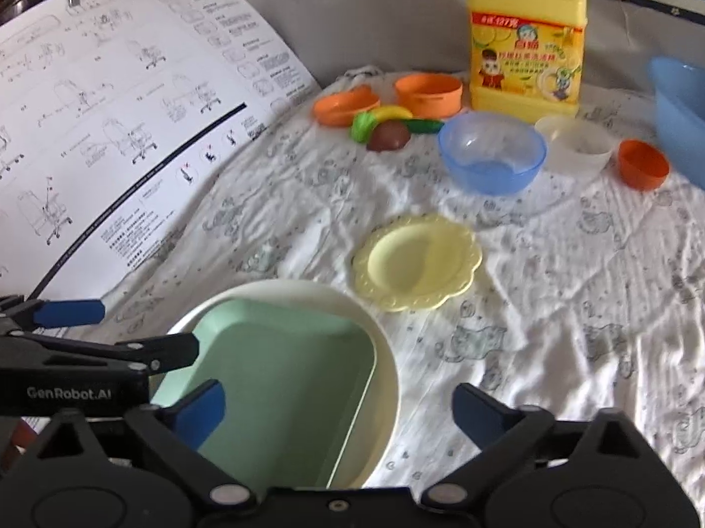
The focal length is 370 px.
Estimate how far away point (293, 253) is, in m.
0.316
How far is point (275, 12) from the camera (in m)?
0.578
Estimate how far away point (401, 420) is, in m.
0.214
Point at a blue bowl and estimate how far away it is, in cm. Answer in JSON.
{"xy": [491, 153], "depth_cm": 35.4}
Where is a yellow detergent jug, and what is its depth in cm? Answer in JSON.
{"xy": [526, 27], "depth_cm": 30.1}
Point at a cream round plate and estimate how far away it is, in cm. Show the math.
Pixel: (418, 261)
Opposite edges: (353, 267), (481, 257)
Size in pixels = √((481 - 353)² + (267 - 257)²) = 128 px
Actual size ≈ 10.0 cm
Depth = focal length · actual size / size in pixels = 370 · 10.0 / 128 = 28.9 cm
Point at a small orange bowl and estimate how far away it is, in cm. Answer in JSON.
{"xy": [443, 99], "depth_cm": 40.6}
